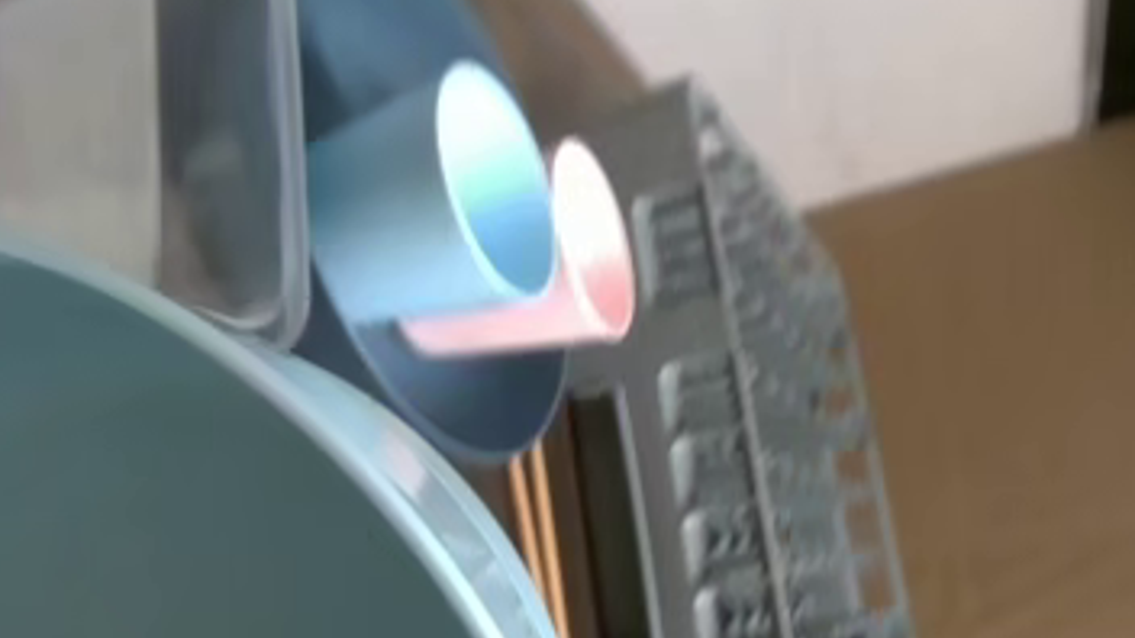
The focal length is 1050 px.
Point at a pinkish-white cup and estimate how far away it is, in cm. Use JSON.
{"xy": [585, 310], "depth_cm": 38.5}
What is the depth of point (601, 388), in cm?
56.8
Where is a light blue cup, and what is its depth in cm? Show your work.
Position in the image: (433, 246)
Endpoints: (406, 96), (449, 311)
Size in pixels = sqrt((449 - 406)**2 + (311 - 96)**2) = 219 px
Actual size ~ 6.6 cm
Depth = focal length * actual size / size in pixels = 1050 * 6.6 / 219 = 31.6 cm
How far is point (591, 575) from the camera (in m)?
0.561
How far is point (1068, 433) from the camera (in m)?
1.052
